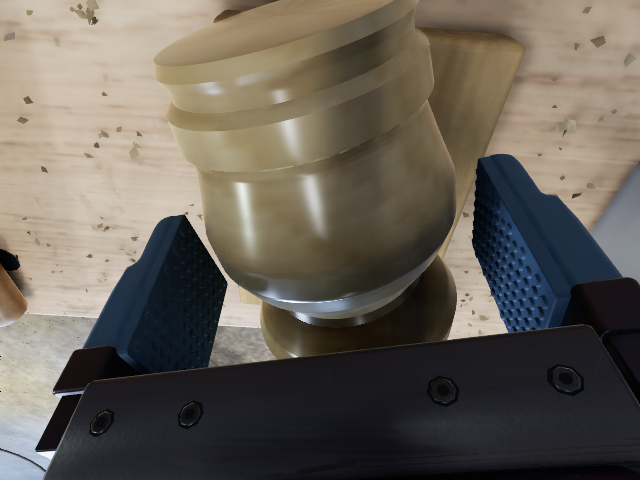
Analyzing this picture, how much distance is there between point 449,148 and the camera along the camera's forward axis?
0.153 m

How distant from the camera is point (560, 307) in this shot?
75 millimetres

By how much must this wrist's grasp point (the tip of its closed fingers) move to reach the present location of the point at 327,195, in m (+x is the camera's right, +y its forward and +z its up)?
(-0.003, -0.050, 0.006)

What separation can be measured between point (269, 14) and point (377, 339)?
0.322 ft

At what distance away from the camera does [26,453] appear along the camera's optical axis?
8.987ft

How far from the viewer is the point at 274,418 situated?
2.42 inches

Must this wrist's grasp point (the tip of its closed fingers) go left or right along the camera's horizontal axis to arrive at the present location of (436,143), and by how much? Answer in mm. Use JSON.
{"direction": "right", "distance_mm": 25}

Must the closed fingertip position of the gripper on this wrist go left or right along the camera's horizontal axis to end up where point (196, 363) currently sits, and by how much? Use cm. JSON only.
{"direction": "left", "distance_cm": 4.4}

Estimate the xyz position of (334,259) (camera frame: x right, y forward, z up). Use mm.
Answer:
(3, 87, -5)

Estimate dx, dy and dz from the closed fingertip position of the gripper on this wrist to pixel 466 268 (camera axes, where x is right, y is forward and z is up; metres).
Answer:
(0.083, 0.091, -0.021)

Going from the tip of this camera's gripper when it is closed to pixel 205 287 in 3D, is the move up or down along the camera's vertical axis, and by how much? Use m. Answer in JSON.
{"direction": "down", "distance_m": 0.020}

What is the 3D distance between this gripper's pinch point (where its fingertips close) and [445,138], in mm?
63

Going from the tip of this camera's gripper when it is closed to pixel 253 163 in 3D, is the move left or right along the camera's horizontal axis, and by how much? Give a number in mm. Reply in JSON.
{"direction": "left", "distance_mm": 19}

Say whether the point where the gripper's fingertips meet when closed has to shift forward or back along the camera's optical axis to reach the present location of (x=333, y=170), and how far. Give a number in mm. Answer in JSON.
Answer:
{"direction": "back", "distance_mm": 52}

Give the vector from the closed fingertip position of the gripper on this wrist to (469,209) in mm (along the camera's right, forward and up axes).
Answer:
(74, 64, 12)

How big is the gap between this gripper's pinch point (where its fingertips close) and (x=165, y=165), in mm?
100

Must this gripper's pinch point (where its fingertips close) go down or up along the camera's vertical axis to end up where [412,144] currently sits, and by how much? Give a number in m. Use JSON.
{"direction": "up", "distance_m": 0.019}

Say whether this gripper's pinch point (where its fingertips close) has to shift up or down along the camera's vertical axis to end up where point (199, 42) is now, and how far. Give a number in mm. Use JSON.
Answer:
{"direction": "up", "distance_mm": 43}

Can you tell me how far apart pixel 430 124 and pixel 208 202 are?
0.198ft

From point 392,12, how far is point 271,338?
0.109 metres
